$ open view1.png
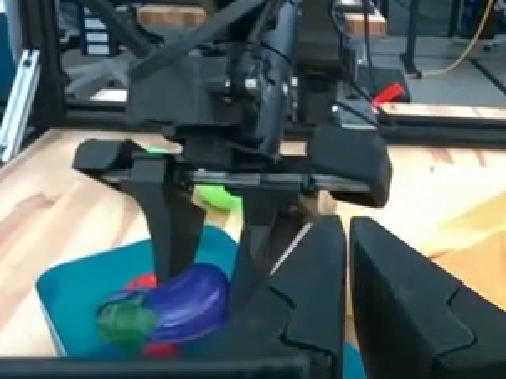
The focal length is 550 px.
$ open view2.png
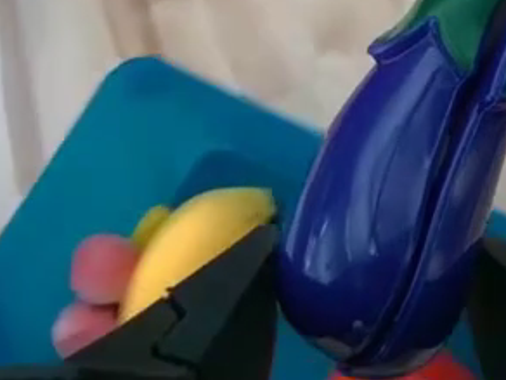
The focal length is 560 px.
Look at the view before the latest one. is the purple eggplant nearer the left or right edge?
left

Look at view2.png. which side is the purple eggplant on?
right

